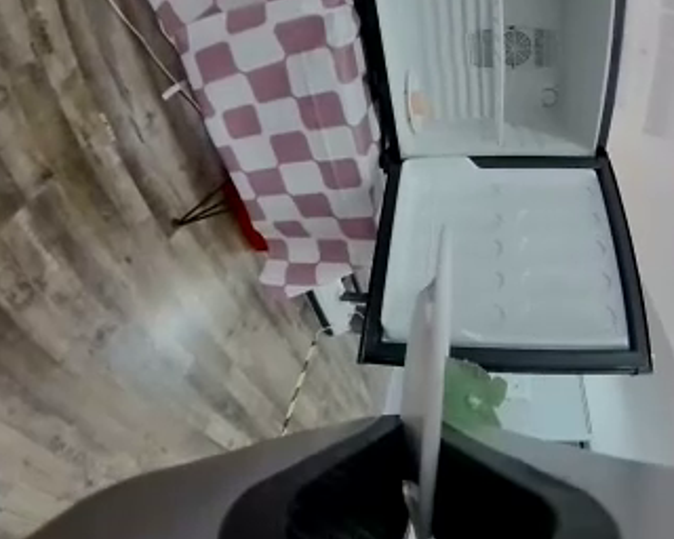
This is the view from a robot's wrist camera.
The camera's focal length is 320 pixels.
Between the surface at (279, 232) and the surface at (378, 306), what's closest to the camera?
Answer:
That's the surface at (378, 306).
What's nearer the camera in this picture, the surface at (175, 270) or the surface at (481, 348)?
Answer:
It looks like the surface at (481, 348) is nearer.
Can you tell how far the surface at (150, 417) is from the camera?
Answer:
Looks like 36.9 inches.
Distance from the surface at (481, 348) to the surface at (378, 306)?
Answer:
Estimated: 6.7 inches.
What's the z-distance of the surface at (291, 371) from the camera?
Answer:
Depth: 69.5 inches.
Does the surface at (434, 180) lie beyond 9 inches of the camera? Return a boolean.
Answer:
True
Taking depth into account, what's the distance between the surface at (175, 270) and the surface at (279, 232)?
Answer:
Estimated: 19.2 inches.
What's the straight distance from the surface at (434, 180) over to the surface at (291, 371)?
Answer:
They're about 58.3 inches apart.
